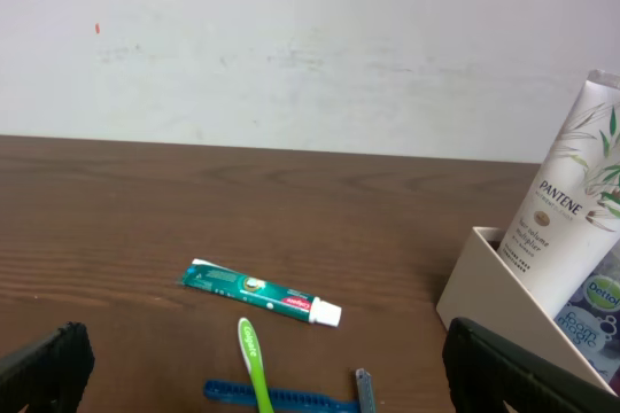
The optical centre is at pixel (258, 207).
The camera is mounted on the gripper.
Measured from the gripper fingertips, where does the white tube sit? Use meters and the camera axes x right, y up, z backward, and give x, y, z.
[0.186, 0.020, -0.126]
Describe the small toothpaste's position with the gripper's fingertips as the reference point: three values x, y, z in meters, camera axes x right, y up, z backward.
[-0.045, -0.029, -0.241]
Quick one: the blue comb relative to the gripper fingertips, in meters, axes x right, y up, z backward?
[-0.021, -0.091, -0.157]
